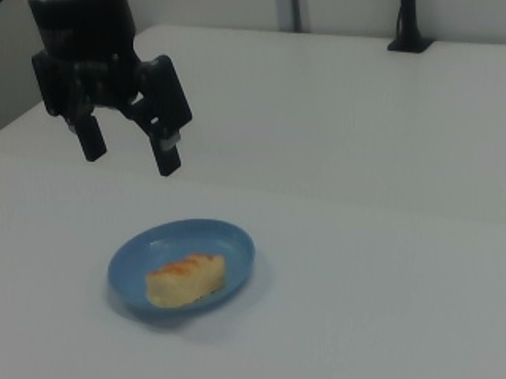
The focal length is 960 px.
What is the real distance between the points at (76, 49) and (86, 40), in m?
0.011
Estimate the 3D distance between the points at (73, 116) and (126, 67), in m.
0.097
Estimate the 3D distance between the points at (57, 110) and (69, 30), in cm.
12.1
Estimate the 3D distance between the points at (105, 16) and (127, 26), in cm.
2.5
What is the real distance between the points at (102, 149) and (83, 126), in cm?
3.3
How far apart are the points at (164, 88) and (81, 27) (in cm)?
7.9
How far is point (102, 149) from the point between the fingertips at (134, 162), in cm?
4.4
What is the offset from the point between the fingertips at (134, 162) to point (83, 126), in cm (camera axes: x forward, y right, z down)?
0.3, -4.6, -3.3
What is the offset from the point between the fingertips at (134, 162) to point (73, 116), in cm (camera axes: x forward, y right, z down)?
-0.9, -5.2, -4.0
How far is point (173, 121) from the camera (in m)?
0.780
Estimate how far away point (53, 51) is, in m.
0.766
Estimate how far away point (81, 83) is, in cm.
79.8
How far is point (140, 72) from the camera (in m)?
0.757
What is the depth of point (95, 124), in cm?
86.7
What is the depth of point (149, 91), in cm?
76.3
